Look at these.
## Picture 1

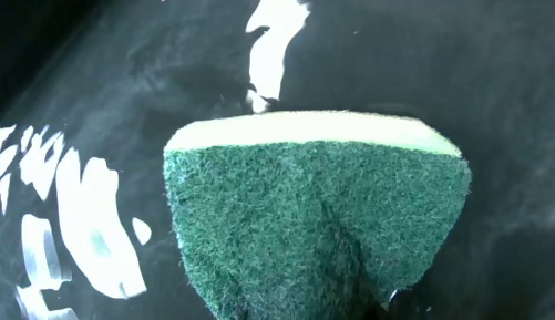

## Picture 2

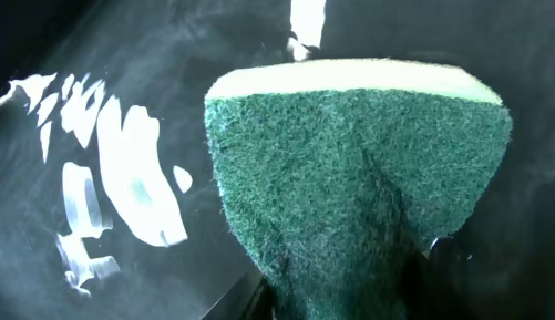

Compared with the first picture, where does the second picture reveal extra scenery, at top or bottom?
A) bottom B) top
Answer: A)
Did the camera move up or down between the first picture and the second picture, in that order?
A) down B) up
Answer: A)
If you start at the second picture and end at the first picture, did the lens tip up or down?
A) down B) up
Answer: B)
